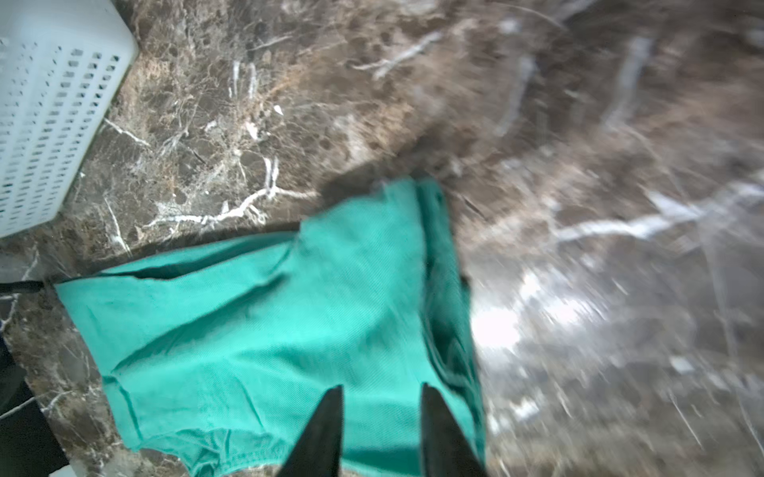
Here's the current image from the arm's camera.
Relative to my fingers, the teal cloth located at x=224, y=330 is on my left.
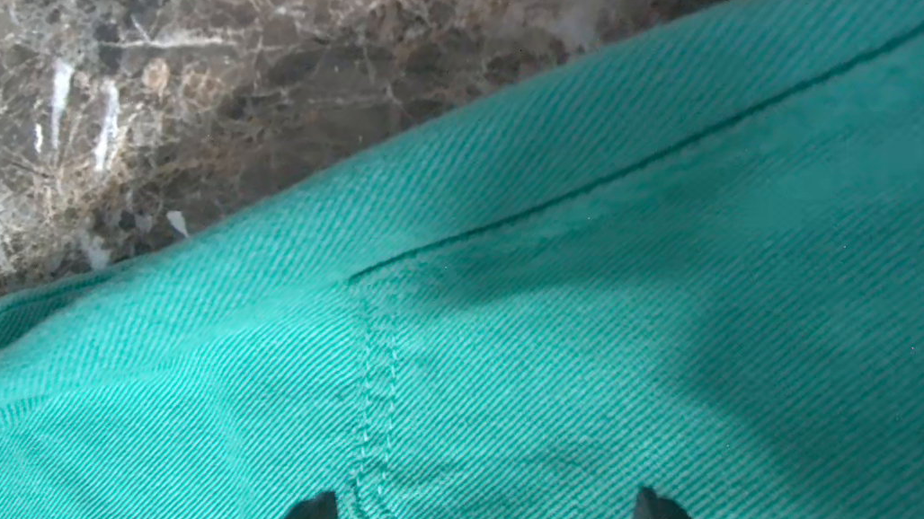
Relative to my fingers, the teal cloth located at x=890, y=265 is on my right.
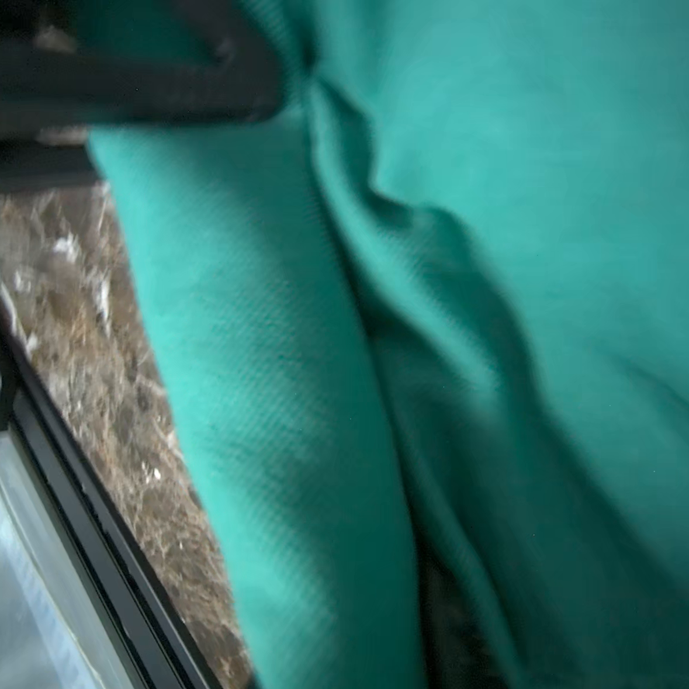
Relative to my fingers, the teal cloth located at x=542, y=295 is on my right.
